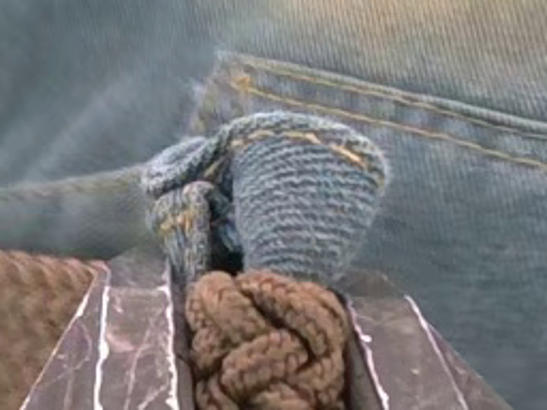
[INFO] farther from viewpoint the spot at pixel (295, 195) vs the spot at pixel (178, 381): The spot at pixel (295, 195).
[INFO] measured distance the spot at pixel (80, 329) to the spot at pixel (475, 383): 3.5 centimetres.
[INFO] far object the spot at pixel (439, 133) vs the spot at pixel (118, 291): The spot at pixel (439, 133).
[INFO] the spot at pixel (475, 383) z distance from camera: 7.3 centimetres.
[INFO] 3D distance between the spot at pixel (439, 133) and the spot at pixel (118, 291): 7.7 centimetres.
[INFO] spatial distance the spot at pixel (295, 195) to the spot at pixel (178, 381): 2.7 centimetres.
